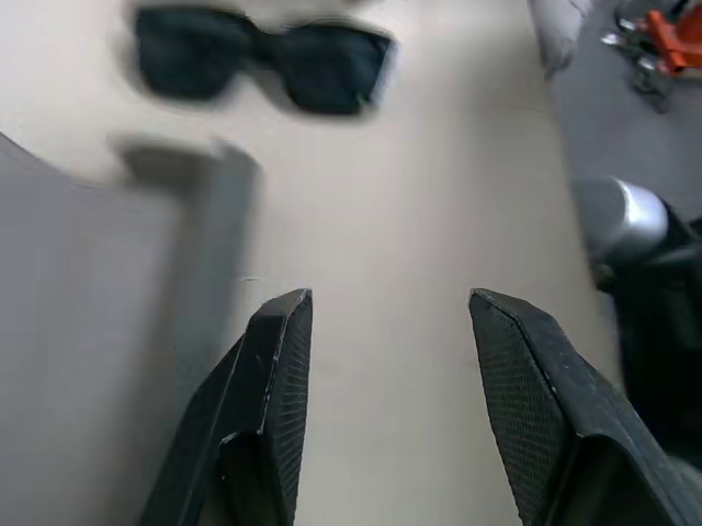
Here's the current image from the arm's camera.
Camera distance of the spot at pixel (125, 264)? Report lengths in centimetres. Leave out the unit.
17.6
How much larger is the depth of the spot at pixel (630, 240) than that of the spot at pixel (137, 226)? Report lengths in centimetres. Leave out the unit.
18.2
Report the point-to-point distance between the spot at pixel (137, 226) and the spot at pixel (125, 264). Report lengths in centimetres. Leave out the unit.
1.9
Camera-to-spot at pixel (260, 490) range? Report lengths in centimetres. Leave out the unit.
6.3
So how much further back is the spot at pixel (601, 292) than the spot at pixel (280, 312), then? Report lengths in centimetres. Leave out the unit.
11.3
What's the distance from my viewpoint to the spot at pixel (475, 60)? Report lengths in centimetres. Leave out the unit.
27.4
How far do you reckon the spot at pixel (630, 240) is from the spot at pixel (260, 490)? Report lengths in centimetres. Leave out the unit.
39.8
